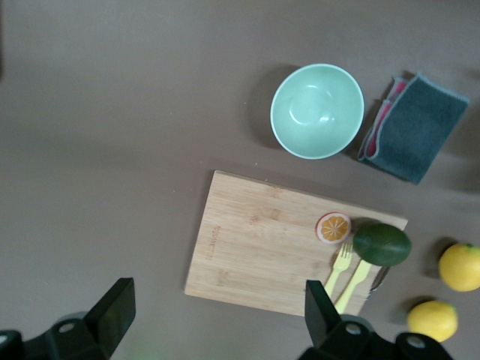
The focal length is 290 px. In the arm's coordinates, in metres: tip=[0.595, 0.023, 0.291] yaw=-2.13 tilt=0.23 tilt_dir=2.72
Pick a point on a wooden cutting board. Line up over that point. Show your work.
Wooden cutting board: at (259, 249)
Spot straight below the gripper: (226, 155)
Gap right in the image ≈ 0.049 m
Gap up in the image ≈ -0.160 m
Image right, in the arm's axes = (cos(yaw), sin(yaw)) = (cos(-2.13), sin(-2.13)) = (-0.531, -0.848)
Image up, in the arm's axes = (-sin(yaw), cos(yaw)) = (0.848, -0.531)
Move = gap right · image right + gap up · image up = 0.049 · (-0.531, -0.848) + (-0.160) · (0.848, -0.531) = (-0.162, 0.043) m
Target = tip + move = (0.595, 0.023) + (-0.162, 0.043) = (0.433, 0.066) m
Length of the move = √((-0.162)² + 0.043²) = 0.168 m
Lined up already (within 0.02 m)? 0.168 ≥ 0.02, so no
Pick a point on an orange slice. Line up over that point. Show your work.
Orange slice: at (334, 225)
Spot straight below the gripper: (226, 155)
Gap right in the image ≈ 0.170 m
Gap up in the image ≈ -0.115 m
Image right, in the arm's axes = (cos(yaw), sin(yaw)) = (cos(-2.13), sin(-2.13)) = (-0.531, -0.848)
Image up, in the arm's axes = (-sin(yaw), cos(yaw)) = (0.848, -0.531)
Move = gap right · image right + gap up · image up = 0.170 · (-0.531, -0.848) + (-0.115) · (0.848, -0.531) = (-0.188, -0.083) m
Target = tip + move = (0.595, 0.023) + (-0.188, -0.083) = (0.407, -0.060) m
Length of the move = √((-0.188)² + (-0.083)²) = 0.206 m
Lined up already (within 0.02 m)? 0.206 ≥ 0.02, so no
